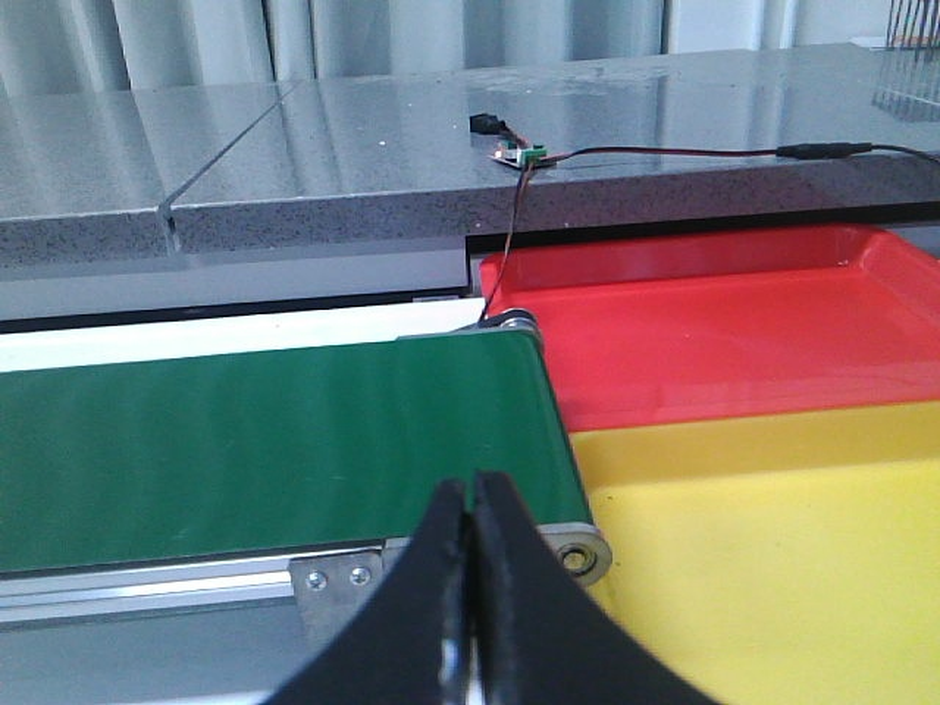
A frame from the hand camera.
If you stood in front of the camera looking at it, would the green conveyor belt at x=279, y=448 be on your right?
yes
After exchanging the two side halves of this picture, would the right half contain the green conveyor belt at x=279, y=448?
yes
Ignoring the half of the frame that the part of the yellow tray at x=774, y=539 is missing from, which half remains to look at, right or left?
right
